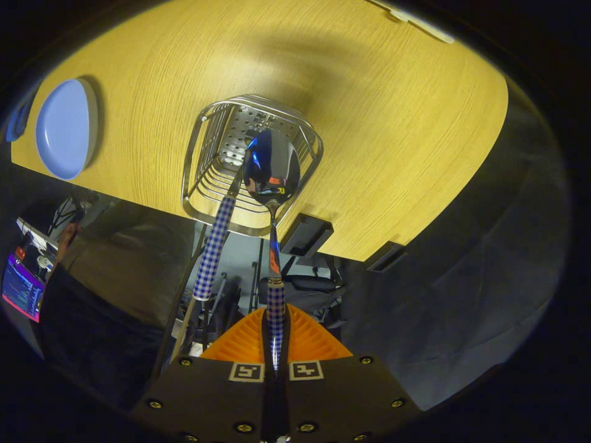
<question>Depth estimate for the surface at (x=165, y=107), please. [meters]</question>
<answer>Somewhere near 0.155 m.</answer>
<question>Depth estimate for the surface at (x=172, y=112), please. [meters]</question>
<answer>Somewhere near 0.162 m.</answer>
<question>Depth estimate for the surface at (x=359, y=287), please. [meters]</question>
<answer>Somewhere near 1.010 m.</answer>
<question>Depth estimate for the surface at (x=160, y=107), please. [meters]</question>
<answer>Somewhere near 0.153 m.</answer>
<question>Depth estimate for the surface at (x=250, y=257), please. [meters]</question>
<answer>Somewhere near 1.447 m.</answer>
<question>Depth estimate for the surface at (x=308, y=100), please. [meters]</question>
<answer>Somewhere near 0.170 m.</answer>
